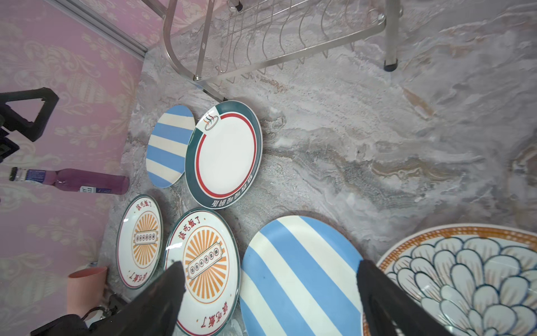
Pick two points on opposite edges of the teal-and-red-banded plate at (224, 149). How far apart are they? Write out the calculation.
Actual size ≈ 20.0 cm
Opposite edges: (206, 207), (241, 102)
Size in the image = sqrt((241 - 206)^2 + (207 - 102)^2) = 111 px
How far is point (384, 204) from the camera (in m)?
0.236
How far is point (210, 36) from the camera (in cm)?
50.4
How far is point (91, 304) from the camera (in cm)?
48.7
